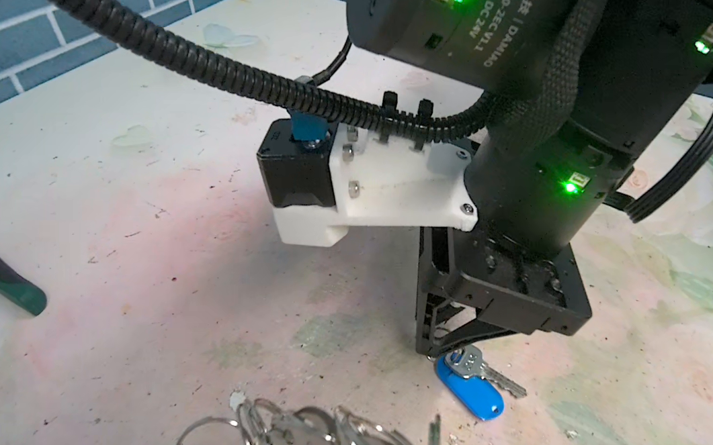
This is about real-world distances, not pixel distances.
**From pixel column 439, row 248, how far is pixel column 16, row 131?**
45.5 cm

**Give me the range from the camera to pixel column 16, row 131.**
48.0 cm

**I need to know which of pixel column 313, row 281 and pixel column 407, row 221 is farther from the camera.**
Pixel column 313, row 281

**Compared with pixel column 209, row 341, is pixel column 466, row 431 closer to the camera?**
Yes

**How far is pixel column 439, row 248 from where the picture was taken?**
20.3 cm

